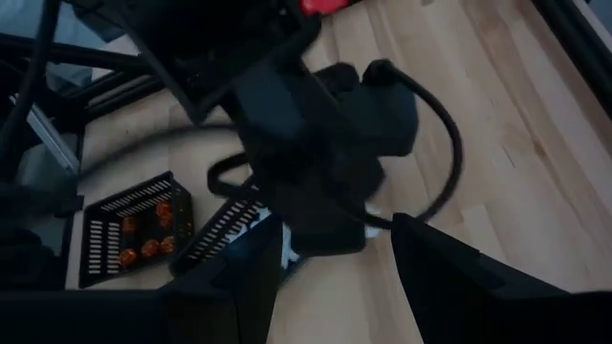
### Which one is more in the foreground, point <195, 105> or point <341, 50>?
Point <195, 105>

### Which one is more in the foreground, point <239, 56> or point <169, 168>?
Point <239, 56>

### Which one is more in the foreground, point <191, 87> or point <39, 104>?
Point <191, 87>

### Report the depth value at point <127, 87>. No need to be exact. Write numbers in words.
Fifty-five centimetres

